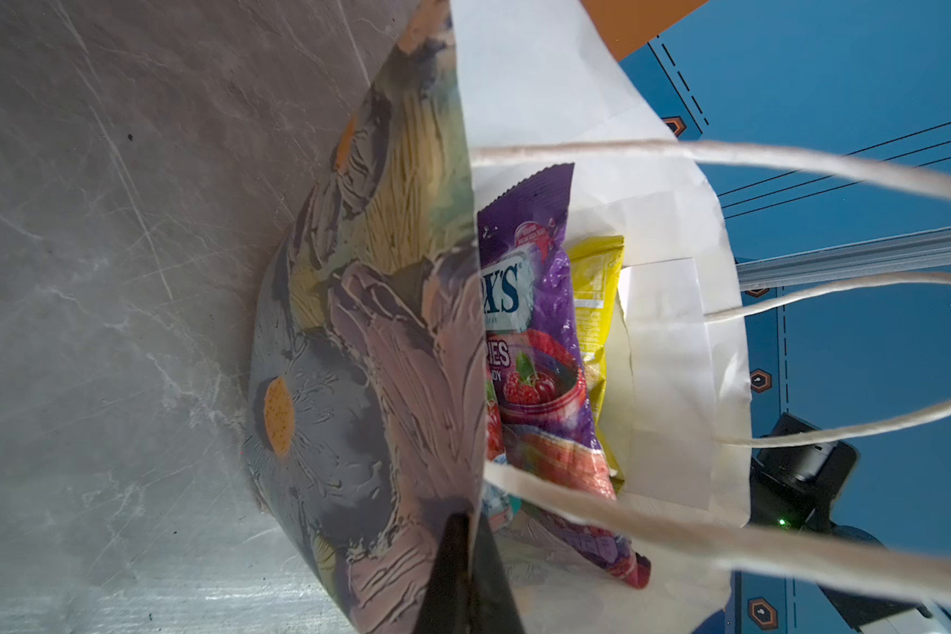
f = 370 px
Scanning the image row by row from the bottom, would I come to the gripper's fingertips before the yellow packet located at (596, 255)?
yes

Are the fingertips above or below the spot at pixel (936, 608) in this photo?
above

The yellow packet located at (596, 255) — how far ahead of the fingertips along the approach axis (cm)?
16.6 cm

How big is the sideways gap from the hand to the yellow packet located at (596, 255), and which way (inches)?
3.2 in to the right

